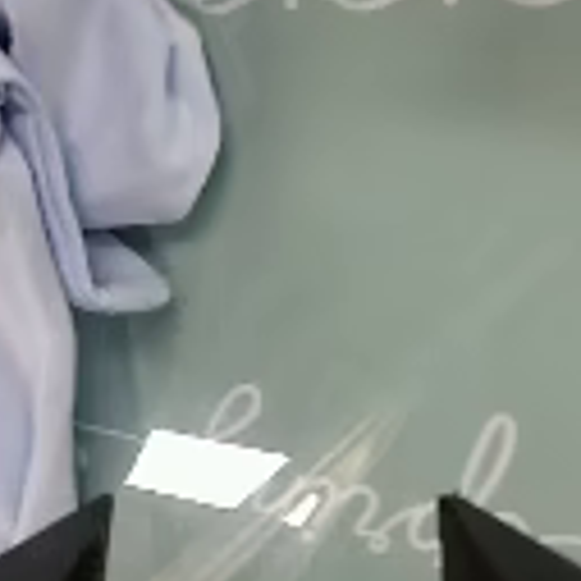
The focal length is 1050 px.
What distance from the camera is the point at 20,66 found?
247mm

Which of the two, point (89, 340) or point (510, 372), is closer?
point (510, 372)

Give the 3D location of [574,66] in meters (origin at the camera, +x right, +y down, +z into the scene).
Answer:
(0.052, -0.041, 0.195)

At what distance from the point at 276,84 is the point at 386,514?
10.5 cm

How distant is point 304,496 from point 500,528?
94 millimetres

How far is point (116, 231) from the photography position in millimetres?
269

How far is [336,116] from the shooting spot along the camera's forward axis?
8.83 inches

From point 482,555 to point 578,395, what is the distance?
5.9 cm

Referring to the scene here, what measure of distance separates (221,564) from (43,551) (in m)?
0.13

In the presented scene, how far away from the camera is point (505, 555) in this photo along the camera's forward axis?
0.539ft

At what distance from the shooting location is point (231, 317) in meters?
0.26

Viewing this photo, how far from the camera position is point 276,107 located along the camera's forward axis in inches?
9.11

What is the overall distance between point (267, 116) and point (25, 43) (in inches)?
2.37

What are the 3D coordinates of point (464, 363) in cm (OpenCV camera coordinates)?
(3.8, 1.6, 22.7)

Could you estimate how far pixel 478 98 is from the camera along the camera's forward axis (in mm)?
206

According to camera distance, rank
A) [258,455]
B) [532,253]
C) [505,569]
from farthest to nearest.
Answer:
1. [258,455]
2. [532,253]
3. [505,569]

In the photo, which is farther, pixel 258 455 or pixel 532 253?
pixel 258 455

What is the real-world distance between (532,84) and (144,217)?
10.0 cm

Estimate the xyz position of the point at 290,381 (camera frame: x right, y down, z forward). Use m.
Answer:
(0.000, 0.022, 0.255)

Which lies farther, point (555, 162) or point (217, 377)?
point (217, 377)

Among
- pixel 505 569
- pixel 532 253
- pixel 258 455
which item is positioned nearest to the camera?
pixel 505 569

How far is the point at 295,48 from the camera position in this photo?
0.22 m

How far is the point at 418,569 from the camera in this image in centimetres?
25.3
